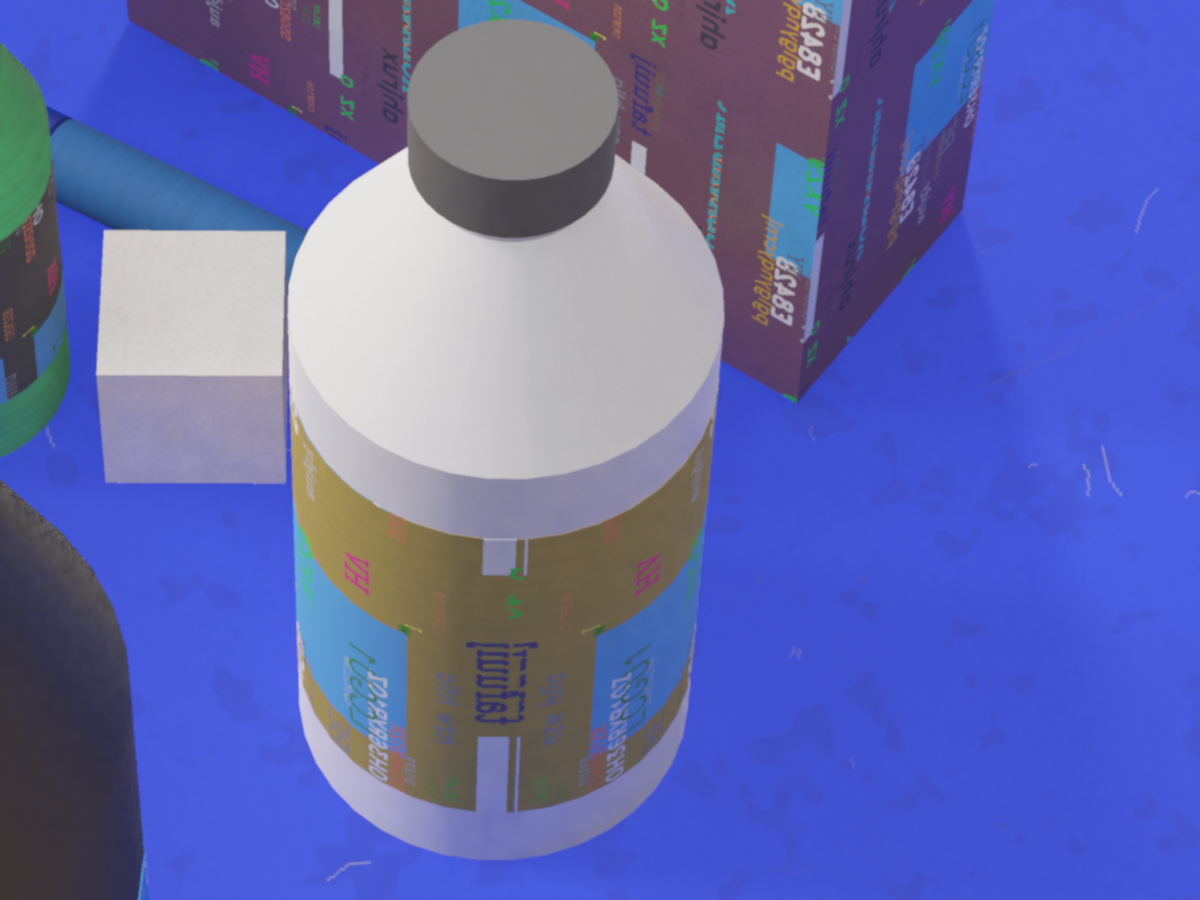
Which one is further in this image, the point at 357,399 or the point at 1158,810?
the point at 1158,810

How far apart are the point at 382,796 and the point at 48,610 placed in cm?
22.1

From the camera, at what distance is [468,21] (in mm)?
806

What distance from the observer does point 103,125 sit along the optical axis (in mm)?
859

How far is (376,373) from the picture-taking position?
68.3 centimetres

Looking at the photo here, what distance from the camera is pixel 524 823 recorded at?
76.1 centimetres

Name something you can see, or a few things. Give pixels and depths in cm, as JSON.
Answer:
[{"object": "cube", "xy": [193, 356], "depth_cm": 78.9}]

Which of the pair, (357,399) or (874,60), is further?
(874,60)

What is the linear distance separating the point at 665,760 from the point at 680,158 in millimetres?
103

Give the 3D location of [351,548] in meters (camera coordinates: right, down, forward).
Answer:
(-0.038, 0.015, 0.712)

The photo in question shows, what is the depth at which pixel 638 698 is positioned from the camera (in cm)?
74.6

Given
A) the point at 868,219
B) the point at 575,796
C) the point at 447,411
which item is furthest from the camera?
the point at 868,219

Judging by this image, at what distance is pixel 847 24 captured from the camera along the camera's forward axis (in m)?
0.747

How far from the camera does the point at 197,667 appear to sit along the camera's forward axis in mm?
789

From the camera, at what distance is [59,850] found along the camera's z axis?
1.805 ft

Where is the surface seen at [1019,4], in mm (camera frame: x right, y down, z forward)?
(79, -84, 884)

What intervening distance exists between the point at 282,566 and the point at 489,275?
0.144 m

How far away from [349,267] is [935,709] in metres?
0.156
